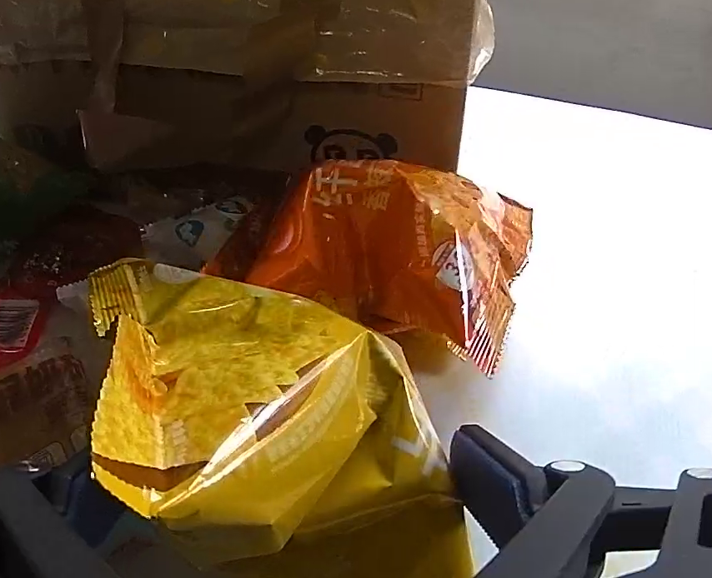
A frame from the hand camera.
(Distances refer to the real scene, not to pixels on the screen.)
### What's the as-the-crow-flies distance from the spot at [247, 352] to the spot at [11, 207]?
~24.2 cm

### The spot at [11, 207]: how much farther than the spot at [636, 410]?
4.3 cm.

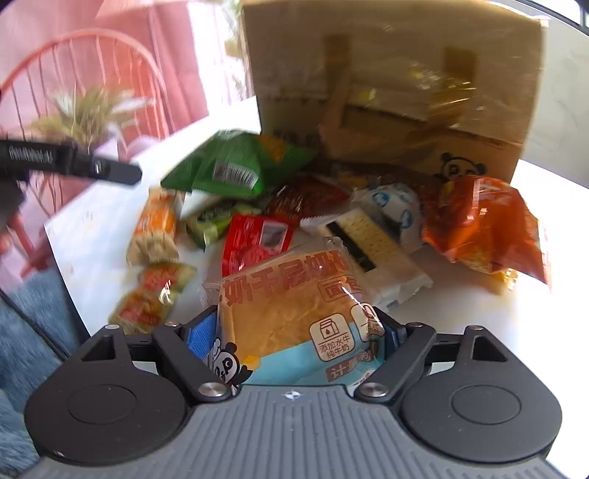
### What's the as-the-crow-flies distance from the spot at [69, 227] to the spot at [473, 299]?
~51.0 cm

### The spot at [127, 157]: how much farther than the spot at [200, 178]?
22.9 cm.

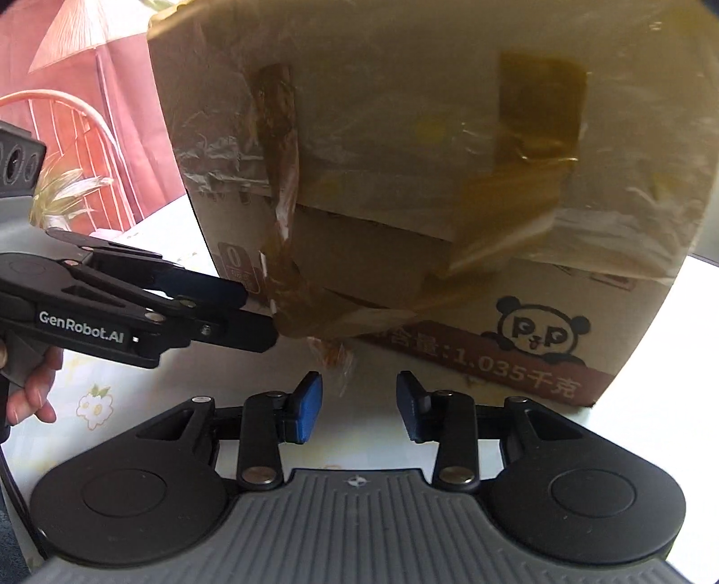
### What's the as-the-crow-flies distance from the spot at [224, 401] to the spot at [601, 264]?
~20.6 cm

